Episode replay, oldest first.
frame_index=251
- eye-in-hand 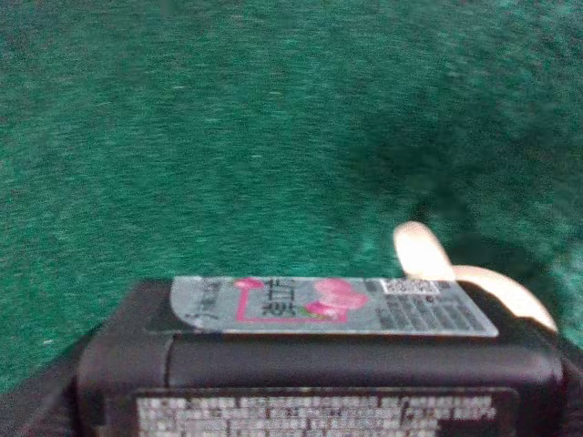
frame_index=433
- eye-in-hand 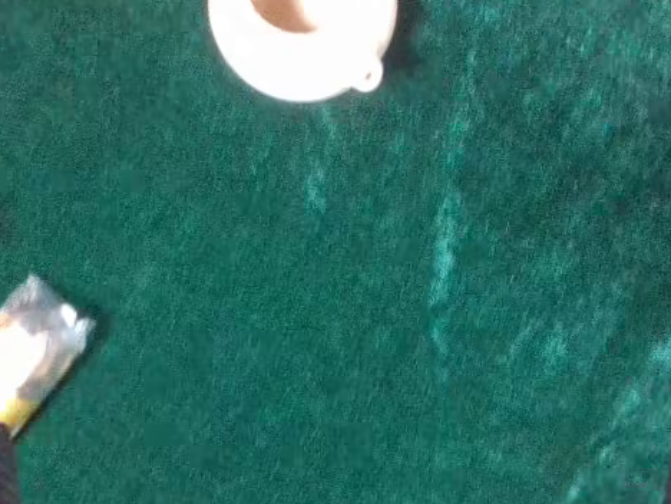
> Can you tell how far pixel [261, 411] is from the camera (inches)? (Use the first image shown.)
3.3 in
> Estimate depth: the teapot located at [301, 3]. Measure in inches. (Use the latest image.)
15.9 in
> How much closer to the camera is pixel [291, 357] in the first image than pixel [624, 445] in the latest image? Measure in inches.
12.4 in
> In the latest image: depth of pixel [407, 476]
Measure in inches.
15.7 in
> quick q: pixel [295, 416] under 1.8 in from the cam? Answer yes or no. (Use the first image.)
no
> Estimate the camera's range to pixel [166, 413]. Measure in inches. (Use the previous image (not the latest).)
3.3 in
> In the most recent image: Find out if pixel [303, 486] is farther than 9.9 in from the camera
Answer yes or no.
yes
